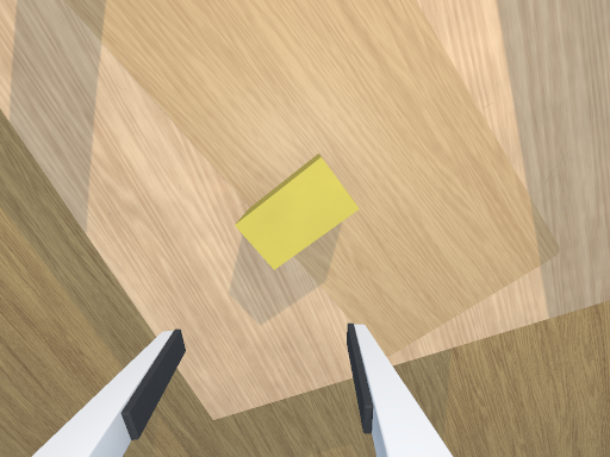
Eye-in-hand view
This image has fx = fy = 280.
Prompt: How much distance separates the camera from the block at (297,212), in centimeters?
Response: The block at (297,212) sits about 26.4 cm away.

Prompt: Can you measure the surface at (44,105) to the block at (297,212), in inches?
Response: Around 11.7 in, point to point.

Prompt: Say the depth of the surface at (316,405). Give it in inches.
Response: The surface at (316,405) sits about 56.3 in away.

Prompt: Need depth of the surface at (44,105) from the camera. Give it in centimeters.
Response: 29.8 cm, roughly.

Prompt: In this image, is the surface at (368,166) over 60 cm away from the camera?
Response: No

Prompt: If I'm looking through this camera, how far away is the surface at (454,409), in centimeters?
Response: The depth is 143.0 cm.

